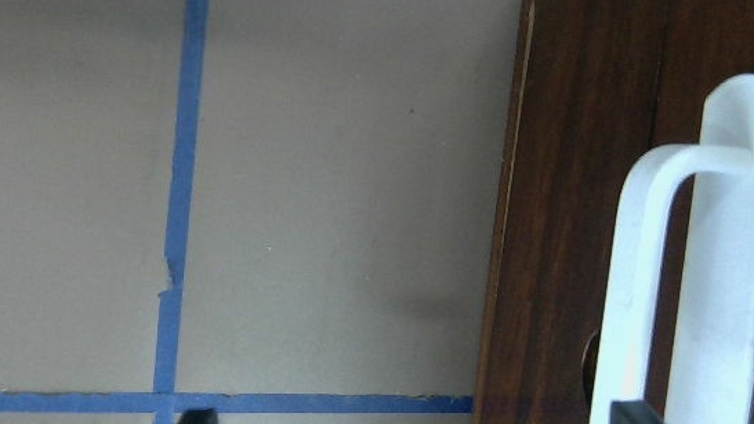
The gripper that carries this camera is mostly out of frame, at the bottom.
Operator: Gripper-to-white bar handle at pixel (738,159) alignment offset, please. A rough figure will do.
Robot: 9 cm to the right; 6 cm up
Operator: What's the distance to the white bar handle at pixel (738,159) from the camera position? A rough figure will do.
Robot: ~17 cm
